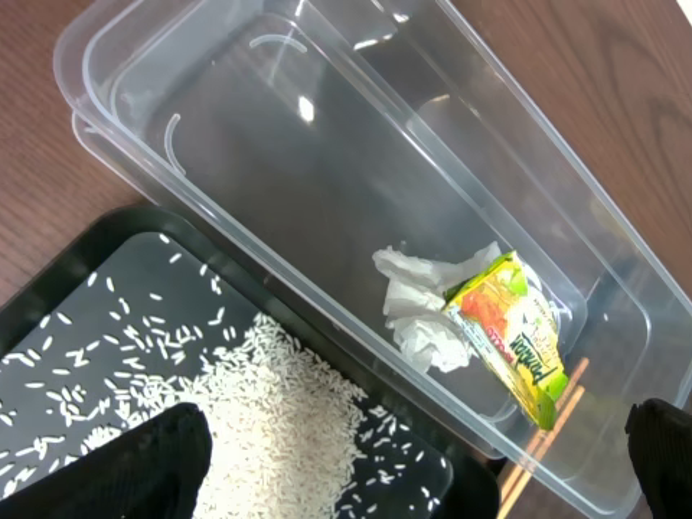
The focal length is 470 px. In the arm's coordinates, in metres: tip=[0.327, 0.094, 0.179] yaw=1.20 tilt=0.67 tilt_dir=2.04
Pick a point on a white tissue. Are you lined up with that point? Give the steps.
White tissue: pixel (427, 336)
Where the gripper would land, going straight down: (257, 326)
Error right in the picture ≈ 0.085 m
Error up in the picture ≈ -0.006 m
Picture right, in the arm's axes = (cos(yaw), sin(yaw)) = (cos(1.20), sin(1.20)) = (0.362, 0.932)
Picture up, in the arm's axes = (-sin(yaw), cos(yaw)) = (-0.932, 0.362)
Move = error right · picture right + error up · picture up = 0.085 · (0.362, 0.932) + (-0.006) · (-0.932, 0.362) = (0.036, 0.077) m
Target = tip + move = (0.327, 0.094) + (0.036, 0.077) = (0.363, 0.171) m
Length of the move = √(0.036² + 0.077²) = 0.085 m
Lined up (within 0.02 m)? 0.085 ≥ 0.02, so no
